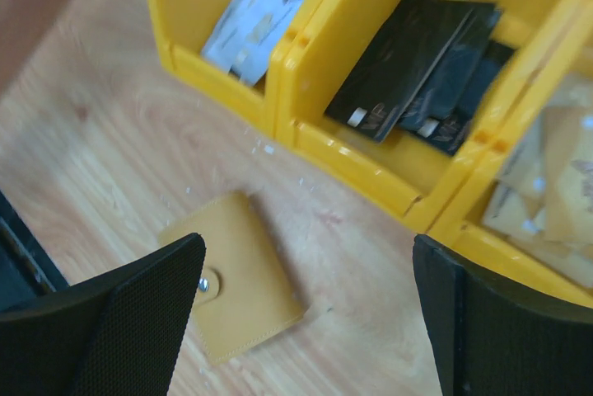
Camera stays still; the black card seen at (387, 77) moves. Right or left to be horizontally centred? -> left
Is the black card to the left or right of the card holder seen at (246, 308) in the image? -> right
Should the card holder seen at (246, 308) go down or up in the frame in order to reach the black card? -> up
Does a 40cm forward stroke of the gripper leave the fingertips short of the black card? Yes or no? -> no
